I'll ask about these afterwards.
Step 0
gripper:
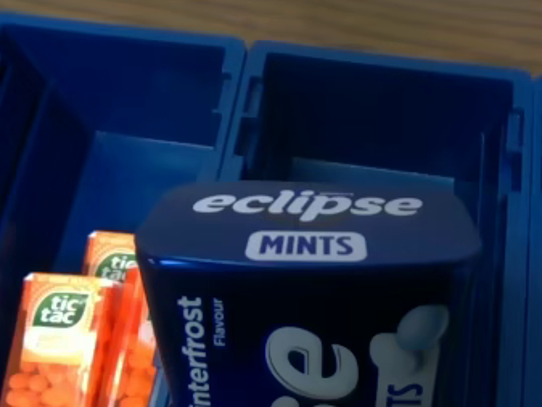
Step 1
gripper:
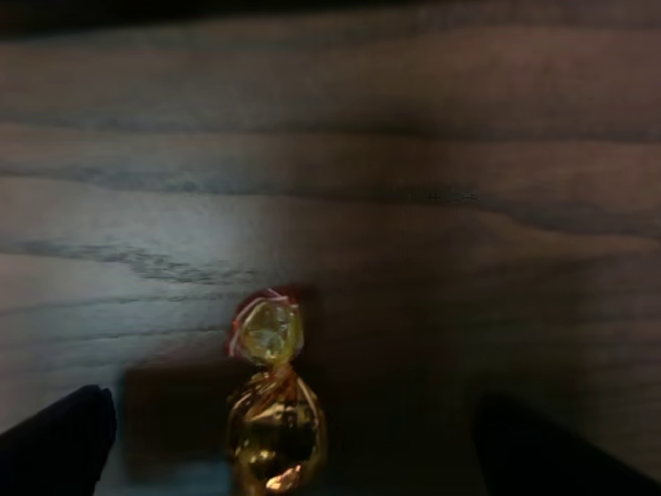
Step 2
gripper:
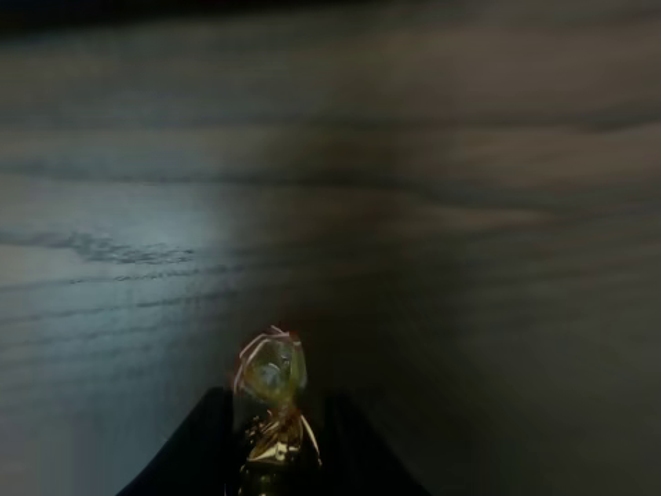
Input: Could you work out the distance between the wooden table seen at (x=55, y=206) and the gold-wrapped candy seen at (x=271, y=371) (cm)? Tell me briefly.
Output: About 6.7 cm.
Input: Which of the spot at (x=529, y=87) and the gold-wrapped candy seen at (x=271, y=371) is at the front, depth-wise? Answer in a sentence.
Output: I'd say the gold-wrapped candy seen at (x=271, y=371).
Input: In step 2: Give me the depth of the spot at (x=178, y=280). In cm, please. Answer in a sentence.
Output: It's roughly 11.0 cm from the lens.
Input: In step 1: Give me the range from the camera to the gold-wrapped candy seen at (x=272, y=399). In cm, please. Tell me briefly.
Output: Approximately 9.3 cm.
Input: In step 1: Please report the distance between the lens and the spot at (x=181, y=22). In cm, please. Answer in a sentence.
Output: Its depth is about 10.0 cm.
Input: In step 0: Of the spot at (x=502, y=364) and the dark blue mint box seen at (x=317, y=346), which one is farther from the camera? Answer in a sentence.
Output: The spot at (x=502, y=364) is further.
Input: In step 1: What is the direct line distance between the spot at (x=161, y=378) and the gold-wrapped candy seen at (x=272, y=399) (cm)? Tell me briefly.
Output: Approximately 2.7 cm.
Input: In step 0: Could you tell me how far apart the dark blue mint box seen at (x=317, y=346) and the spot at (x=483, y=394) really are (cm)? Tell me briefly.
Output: Roughly 12.4 cm.
